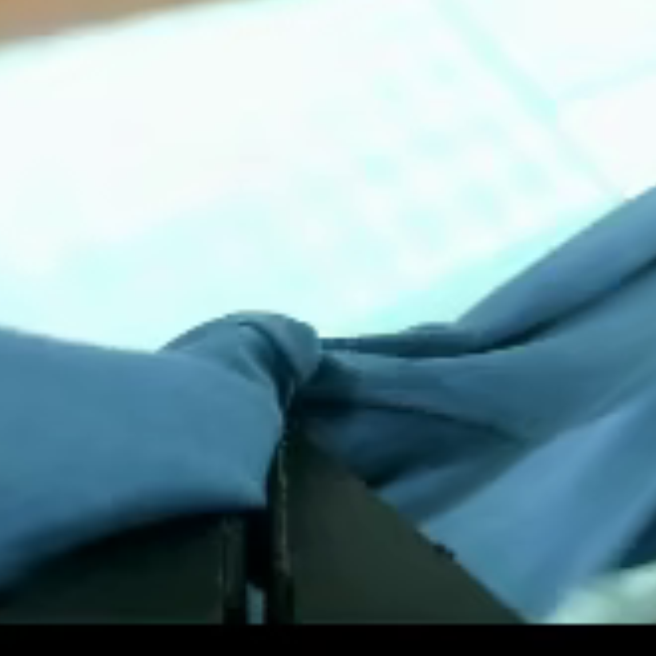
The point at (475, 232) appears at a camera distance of 0.893 metres.
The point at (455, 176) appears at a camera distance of 0.921 metres.
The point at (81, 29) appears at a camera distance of 0.841 metres.
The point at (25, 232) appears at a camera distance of 0.717 metres.
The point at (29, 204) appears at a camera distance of 0.730 metres.
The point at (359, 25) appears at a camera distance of 0.978 metres.
